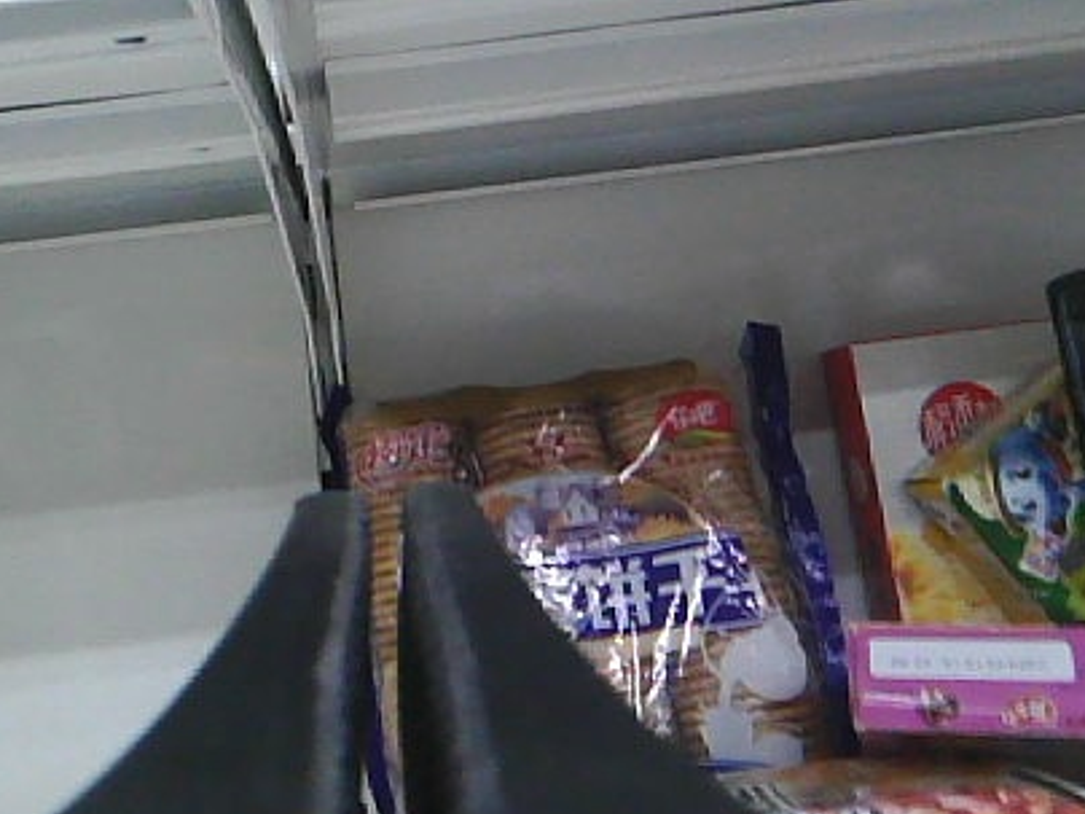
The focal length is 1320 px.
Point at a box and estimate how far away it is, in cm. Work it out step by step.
Pixel: (962, 681)
Edge pixels: (1001, 733), (1002, 626)
Apparent size = √((1002 − 1001)² + (733 − 626)²) = 107 px
Physical size ≈ 3.3 cm
Depth = focal length × physical size ÷ apparent size = 1320 × 3.3 ÷ 107 = 40.7 cm
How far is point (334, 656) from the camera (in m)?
0.086
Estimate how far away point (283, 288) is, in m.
0.638
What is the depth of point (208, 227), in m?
0.641
